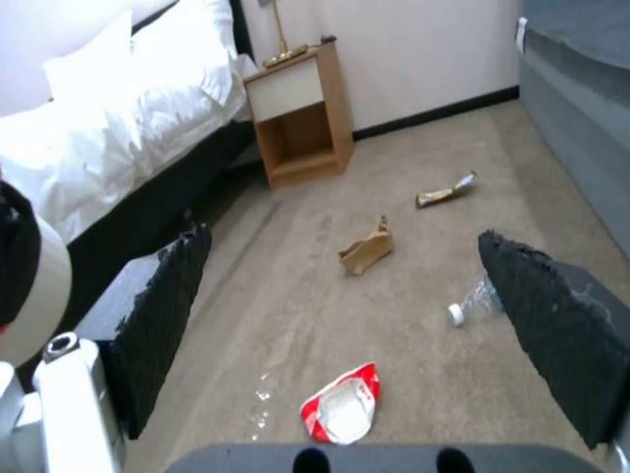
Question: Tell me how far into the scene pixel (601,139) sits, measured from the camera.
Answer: 0.674 metres

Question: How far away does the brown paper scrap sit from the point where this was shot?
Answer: 0.923 metres

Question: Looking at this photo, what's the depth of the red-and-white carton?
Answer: 0.602 metres

